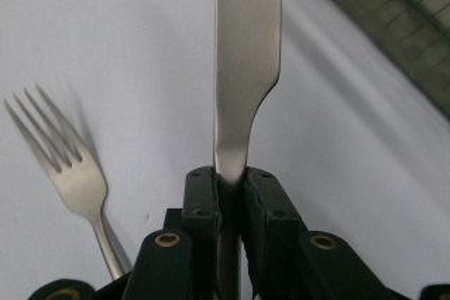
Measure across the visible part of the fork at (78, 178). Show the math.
Actual size: about 2.3 cm
Endpoints: (58, 191), (98, 166)
Size in pixels = sqrt((98 - 58)^2 + (191 - 166)^2) = 47 px
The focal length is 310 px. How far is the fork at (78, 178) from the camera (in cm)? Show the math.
Depth = focal length * actual size / size in pixels = 310 * 2.3 / 47 = 15.2 cm
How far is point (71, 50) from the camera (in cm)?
16.6
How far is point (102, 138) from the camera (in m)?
0.155
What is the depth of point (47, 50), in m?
0.167
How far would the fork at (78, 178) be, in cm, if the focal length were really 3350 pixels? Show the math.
Depth = focal length * actual size / size in pixels = 3350 * 2.3 / 47 = 163.9 cm
